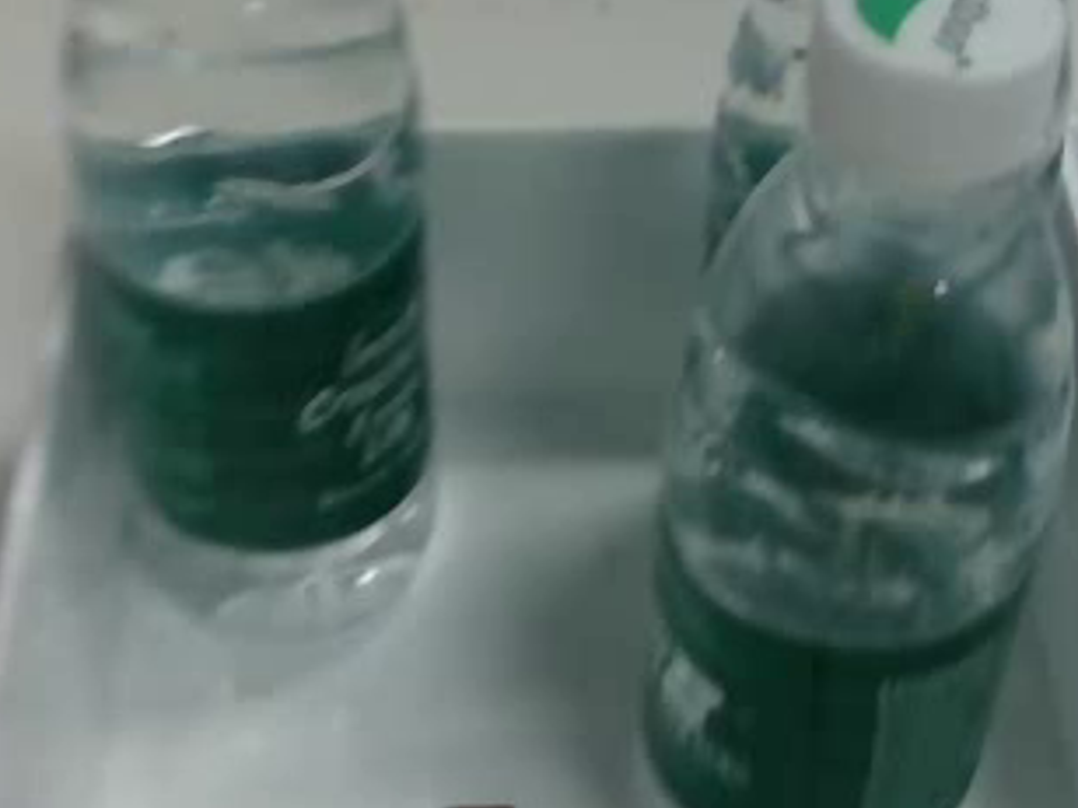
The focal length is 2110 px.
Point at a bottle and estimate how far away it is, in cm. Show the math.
Location: (873, 410)
Endpoints: (678, 405), (1056, 494)
Apparent size = √((1056 - 678)² + (494 - 405)²) = 388 px
Real size ≈ 5.7 cm
Distance from the camera = focal length · real size / apparent size = 2110 · 5.7 / 388 = 31.0 cm
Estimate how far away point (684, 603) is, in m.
0.329
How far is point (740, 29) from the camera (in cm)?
35.8
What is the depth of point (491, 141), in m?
0.418
